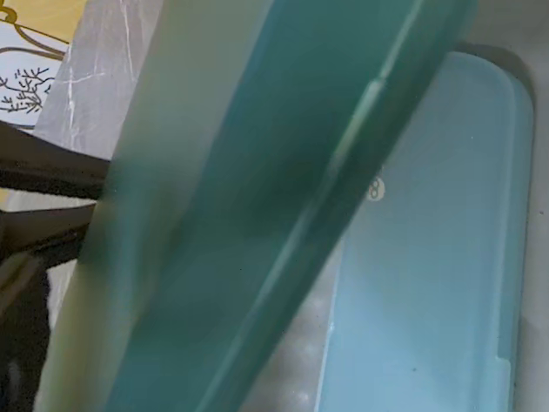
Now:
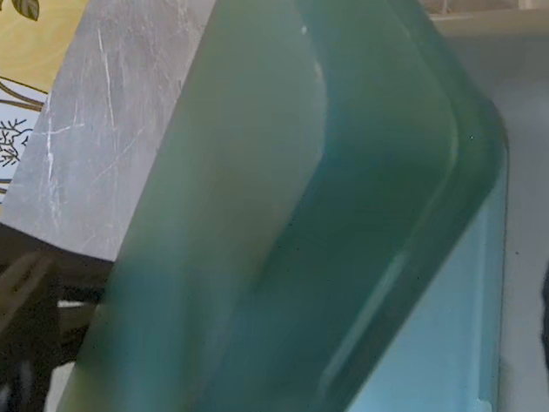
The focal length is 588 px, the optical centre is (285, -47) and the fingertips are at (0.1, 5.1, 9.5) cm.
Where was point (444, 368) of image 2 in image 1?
[462, 323]
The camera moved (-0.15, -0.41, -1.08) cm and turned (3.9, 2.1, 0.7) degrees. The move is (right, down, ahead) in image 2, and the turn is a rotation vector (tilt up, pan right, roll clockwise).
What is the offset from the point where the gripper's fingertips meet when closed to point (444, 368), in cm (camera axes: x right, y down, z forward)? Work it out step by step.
Match in image 1: (462, 323)
Lens distortion: small
Without the rotation = (462, 323) rotated by (-3.9, -2.1, -0.7) degrees = (451, 375)
Parallax in x = 451 - 444 = 7 px, too small to triangulate
Depth by eye ~ 21.7 cm
Right of the camera ~ 5.8 cm
Down from the camera ~ 14.3 cm
From the fingertips = (right, down, depth) - fingertips = (5.8, 14.3, 21.7) - (0.1, 5.1, 9.5) = (5.7, 9.2, 12.2) cm
Between the fingers? no
